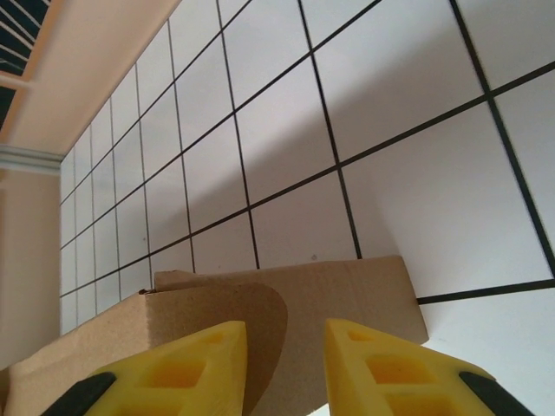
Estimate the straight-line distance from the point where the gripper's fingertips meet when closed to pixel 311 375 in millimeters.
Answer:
33

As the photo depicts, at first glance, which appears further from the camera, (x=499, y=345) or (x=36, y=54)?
(x=36, y=54)

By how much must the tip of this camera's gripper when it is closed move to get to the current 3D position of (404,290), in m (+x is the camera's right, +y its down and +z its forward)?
(0.070, 0.011, 0.101)

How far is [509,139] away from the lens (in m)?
0.175

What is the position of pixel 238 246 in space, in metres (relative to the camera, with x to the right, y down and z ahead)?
(-0.036, 0.032, 0.319)

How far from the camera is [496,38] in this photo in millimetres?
182

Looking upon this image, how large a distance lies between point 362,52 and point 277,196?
4.96 inches

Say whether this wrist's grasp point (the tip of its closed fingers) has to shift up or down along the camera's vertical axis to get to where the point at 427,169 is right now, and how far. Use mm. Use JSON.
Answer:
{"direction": "up", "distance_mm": 59}

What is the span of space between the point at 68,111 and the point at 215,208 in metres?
0.507

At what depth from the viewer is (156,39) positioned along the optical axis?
0.473 metres

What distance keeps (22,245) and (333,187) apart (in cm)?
76.7

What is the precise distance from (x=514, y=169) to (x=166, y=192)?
358 millimetres

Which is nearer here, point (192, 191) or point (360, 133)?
point (360, 133)

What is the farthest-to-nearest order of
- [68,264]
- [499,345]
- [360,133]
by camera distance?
[68,264] > [360,133] > [499,345]

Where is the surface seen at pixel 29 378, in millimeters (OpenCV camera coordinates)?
(-135, 91, 185)

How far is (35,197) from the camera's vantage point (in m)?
0.777

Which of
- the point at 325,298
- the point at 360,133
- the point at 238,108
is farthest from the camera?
the point at 238,108

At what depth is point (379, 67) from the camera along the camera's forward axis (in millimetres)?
230

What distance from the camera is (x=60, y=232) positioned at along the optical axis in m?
0.740

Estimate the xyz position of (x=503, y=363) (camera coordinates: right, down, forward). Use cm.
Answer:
(11.3, 7.6, 16.9)

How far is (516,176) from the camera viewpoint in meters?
0.172

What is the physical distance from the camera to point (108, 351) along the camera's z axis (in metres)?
0.112

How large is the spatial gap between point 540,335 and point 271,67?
0.270 m

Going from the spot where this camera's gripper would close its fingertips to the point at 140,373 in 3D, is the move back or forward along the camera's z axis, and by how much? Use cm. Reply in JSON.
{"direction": "back", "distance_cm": 2.9}

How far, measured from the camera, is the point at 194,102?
391 mm

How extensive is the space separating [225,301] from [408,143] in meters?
0.161

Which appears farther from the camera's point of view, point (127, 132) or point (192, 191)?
point (127, 132)
